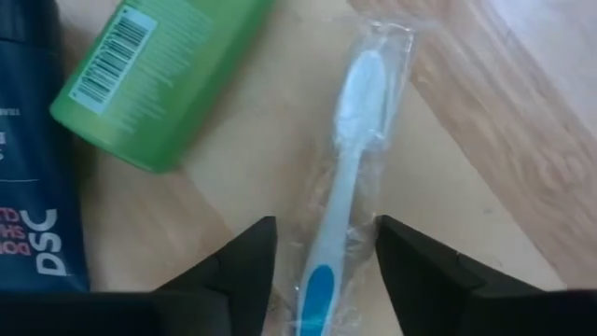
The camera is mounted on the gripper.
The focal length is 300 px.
Can you tell me which way the gripper should slide sideways to avoid the green bottle?
Right
In which horizontal direction in the image should the gripper be moved to increase its clearance from the dark navy tube?
Right
Hey, the place where the blue-and-white toothbrush located at (x=359, y=113) is: how would the dark navy tube located at (x=42, y=251) have to move to get there, in the camera's left/right, up/down and forward/back? Use m.
Right: 0.100 m, up: 0.044 m, back: 0.001 m
So the gripper's too close to the green bottle — which way should it move in the image, up or down?
Down
